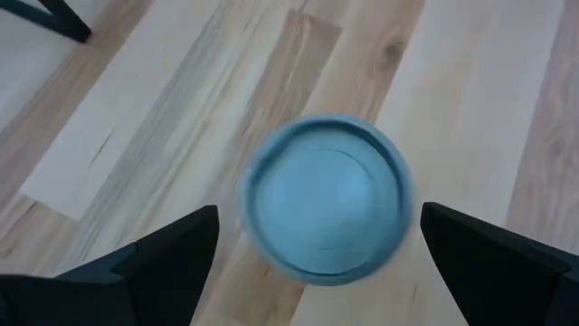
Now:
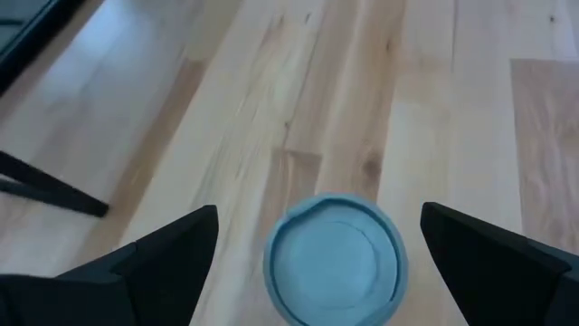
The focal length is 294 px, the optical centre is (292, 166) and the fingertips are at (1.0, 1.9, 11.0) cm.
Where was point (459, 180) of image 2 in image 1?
[478, 84]
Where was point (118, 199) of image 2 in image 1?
[101, 27]
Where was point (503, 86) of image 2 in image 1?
out of view
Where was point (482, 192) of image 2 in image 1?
[499, 98]
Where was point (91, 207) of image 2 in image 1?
[72, 30]
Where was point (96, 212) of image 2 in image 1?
[77, 36]
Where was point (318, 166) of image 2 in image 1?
[336, 38]
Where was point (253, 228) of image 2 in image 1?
[254, 85]
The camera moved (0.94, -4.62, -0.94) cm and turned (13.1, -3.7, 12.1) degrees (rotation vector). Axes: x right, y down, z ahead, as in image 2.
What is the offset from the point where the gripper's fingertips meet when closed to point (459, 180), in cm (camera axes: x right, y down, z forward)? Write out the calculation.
In image 1: (478, 84)
Lens distortion: small
Without the rotation = (478, 84) rotated by (-13.1, 3.7, -12.1) degrees = (481, 113)
Parallax in y = 113 - 180 = -67 px
Pixels from centre = 113 - 166 = -53 px
Depth = (focal length × move down - pixels from centre × move ahead) / parallax = (294 × (-4.62) - (-53) × (-0.94)) / (-67) = (-1358.28 - 49.82) / (-67) = -1408.1 / (-67) = 21.0 cm
Right of the camera = (x - centre x) × depth / focal length = (459 - 292) × 21.0 / 294 = 11.9 cm
Down from the camera = (y - centre y) × depth / focal length = (180 - 166) × 21.0 / 294 = 1.0 cm
Offset = (right, down, depth) - fingertips = (11.9, 1.0, 21.0) - (1.0, 1.9, 11.0) = (10.9, -0.9, 10.0) cm
Between the fingers? no
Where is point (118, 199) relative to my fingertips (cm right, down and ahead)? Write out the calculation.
In image 1: (101, 27)
Lens distortion: small
Without the rotation = (101, 27) rotated by (-13.1, 3.7, -12.1) degrees = (122, 141)
Parallax in y = 141 - 199 = -58 px
Pixels from centre = 141 - 166 = -25 px
Depth = (focal length × move down - pixels from centre × move ahead) / parallax = (294 × (-4.62) - (-25) × (-0.94)) / (-58) = (-1358.28 - 23.5) / (-58) = -1381.78 / (-58) = 23.8 cm
Right of the camera ≈ -14.3 cm
Down from the camera ≈ 2.7 cm
Offset = (right, down, depth) - fingertips = (-14.3, 2.7, 23.8) - (1.0, 1.9, 11.0) = (-15.3, 0.8, 12.8) cm
Between the fingers? no
